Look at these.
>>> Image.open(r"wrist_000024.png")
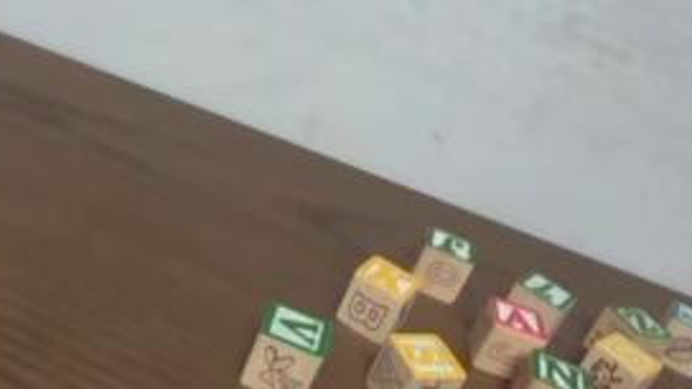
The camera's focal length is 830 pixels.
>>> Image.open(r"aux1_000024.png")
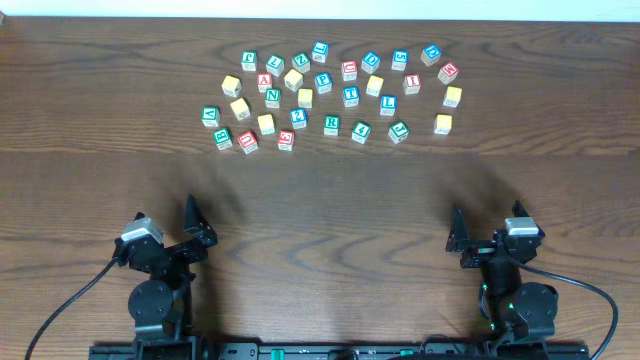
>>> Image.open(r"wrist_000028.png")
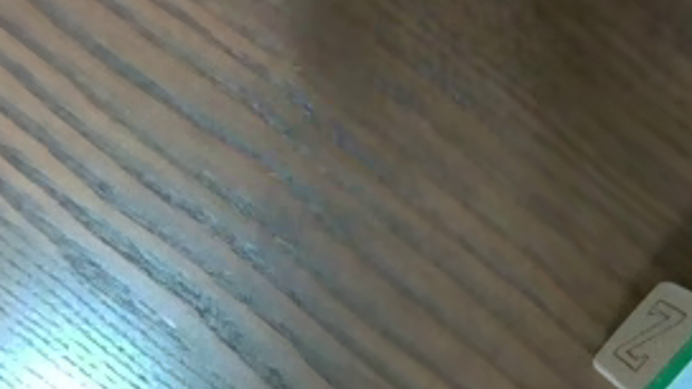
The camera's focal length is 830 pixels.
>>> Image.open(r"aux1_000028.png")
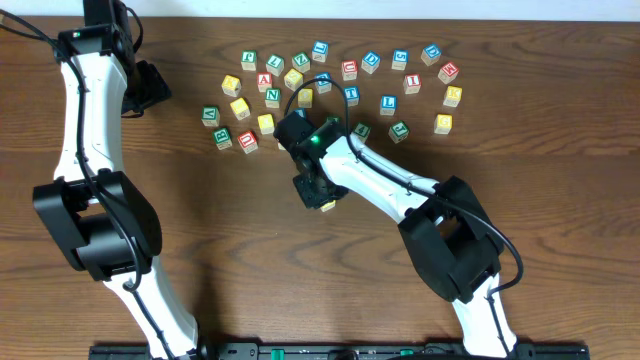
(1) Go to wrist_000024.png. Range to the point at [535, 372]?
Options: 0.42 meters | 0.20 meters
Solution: 0.42 meters
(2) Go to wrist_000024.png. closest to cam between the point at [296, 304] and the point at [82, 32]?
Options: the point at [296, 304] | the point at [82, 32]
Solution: the point at [296, 304]
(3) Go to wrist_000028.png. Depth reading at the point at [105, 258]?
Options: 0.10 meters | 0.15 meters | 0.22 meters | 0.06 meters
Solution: 0.22 meters
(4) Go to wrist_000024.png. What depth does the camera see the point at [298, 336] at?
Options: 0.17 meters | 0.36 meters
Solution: 0.36 meters
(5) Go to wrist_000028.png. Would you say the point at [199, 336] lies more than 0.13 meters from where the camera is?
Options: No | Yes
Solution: Yes
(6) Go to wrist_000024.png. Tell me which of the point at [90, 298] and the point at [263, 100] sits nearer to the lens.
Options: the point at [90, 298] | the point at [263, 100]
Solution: the point at [90, 298]
